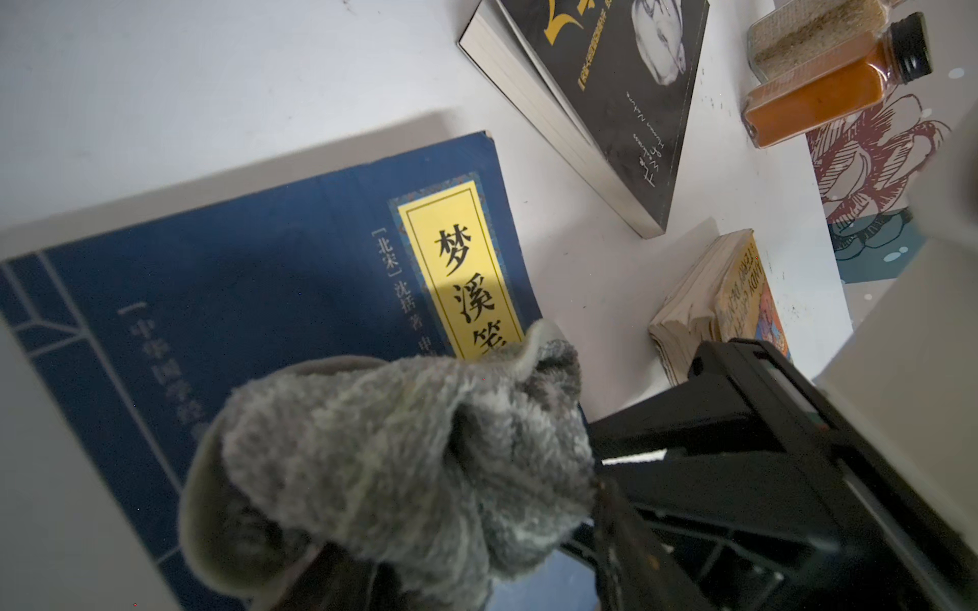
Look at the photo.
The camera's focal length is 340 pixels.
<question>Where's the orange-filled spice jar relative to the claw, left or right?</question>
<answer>right</answer>
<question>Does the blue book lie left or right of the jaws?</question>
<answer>left</answer>
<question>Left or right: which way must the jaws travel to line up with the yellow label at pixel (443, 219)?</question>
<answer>left</answer>
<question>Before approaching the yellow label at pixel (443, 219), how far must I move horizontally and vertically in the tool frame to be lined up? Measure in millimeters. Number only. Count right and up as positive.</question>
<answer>-15, 58</answer>
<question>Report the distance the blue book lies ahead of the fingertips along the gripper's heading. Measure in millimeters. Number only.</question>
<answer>37</answer>
